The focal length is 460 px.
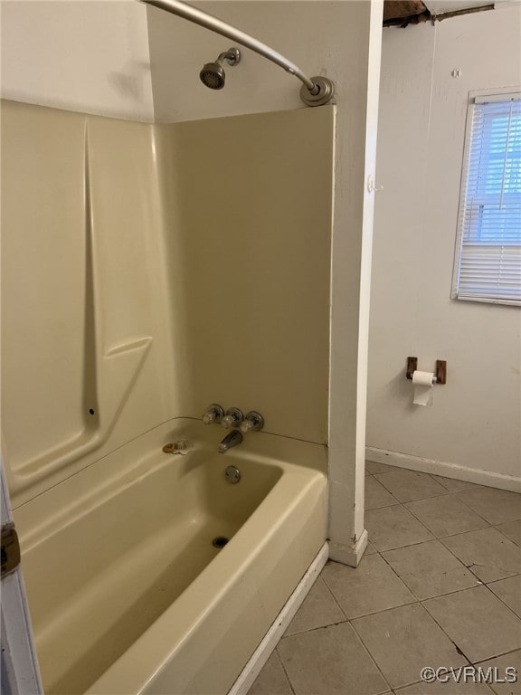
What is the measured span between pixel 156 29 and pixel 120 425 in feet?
4.69

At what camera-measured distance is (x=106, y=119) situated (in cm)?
153

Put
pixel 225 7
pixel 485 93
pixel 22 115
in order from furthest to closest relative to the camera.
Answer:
pixel 485 93
pixel 225 7
pixel 22 115

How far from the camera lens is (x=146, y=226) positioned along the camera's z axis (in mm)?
1747

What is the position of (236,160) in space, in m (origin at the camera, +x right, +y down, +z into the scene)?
(-0.08, -0.65, 1.62)

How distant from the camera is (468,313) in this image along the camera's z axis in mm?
2166

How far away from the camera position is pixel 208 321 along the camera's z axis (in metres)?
1.84

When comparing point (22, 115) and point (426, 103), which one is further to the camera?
point (426, 103)

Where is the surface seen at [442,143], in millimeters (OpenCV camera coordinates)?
(804, -899, 2049)

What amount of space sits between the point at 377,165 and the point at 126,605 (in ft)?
6.89

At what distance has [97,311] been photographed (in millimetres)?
1529

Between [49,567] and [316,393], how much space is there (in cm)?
102

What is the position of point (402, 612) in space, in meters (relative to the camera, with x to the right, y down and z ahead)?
(0.50, 0.92, 1.62)

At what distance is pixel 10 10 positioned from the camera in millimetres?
1237

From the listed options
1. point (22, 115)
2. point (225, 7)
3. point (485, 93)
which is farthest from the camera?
point (485, 93)

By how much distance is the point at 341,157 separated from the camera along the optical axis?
4.79ft

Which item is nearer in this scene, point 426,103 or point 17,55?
point 17,55

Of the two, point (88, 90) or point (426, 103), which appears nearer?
point (88, 90)

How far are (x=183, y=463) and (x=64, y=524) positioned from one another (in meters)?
0.52

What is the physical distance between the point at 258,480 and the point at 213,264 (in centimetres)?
86

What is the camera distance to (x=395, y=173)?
2.17m

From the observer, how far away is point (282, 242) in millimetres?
1605

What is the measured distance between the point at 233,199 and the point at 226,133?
22cm
